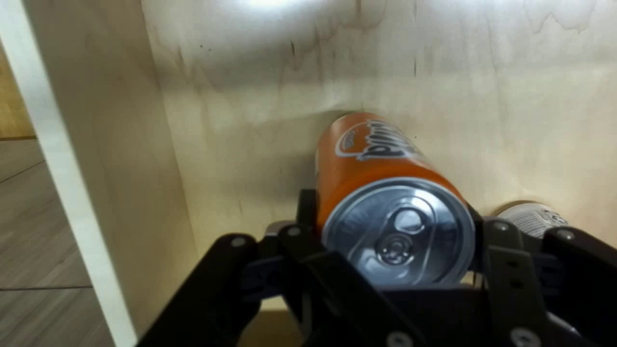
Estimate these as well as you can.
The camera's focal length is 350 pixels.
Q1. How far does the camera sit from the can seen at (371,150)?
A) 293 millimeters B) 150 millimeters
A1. B

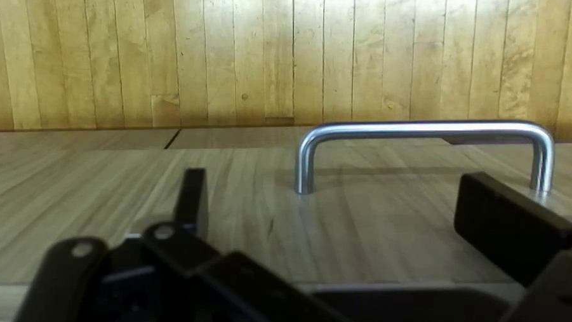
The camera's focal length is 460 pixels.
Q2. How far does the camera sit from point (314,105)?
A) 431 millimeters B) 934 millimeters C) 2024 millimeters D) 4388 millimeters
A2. B

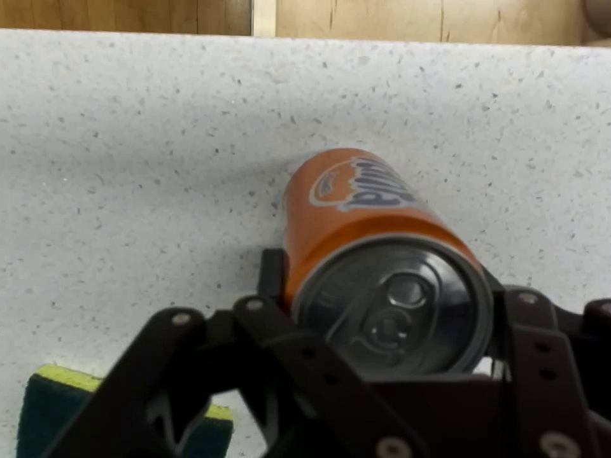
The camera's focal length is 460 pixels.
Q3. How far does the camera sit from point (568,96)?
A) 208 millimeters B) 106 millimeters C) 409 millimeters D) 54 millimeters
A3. A

